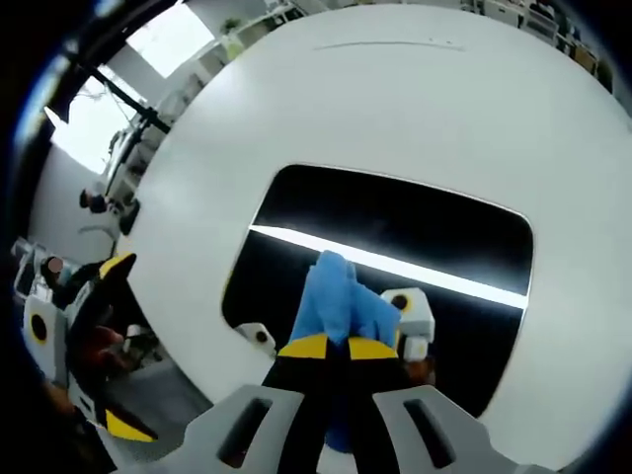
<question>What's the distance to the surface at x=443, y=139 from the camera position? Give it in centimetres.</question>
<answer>15.0 cm</answer>
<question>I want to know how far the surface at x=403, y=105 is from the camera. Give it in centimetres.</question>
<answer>17.5 cm</answer>
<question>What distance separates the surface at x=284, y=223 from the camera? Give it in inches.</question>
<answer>6.7 in</answer>
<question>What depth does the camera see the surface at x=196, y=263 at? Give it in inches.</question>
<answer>8.1 in</answer>
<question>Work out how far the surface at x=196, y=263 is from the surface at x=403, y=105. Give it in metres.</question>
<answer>0.286 m</answer>
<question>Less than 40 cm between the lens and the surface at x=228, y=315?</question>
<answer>yes</answer>
